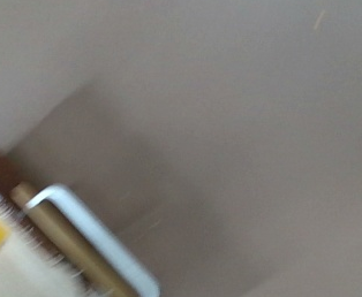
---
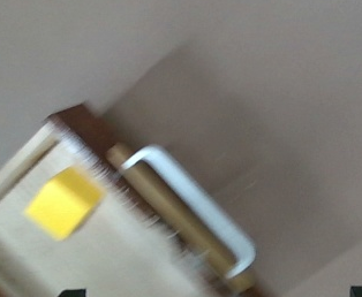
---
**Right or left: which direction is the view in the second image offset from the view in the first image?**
Left

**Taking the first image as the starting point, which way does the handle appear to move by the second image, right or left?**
Right

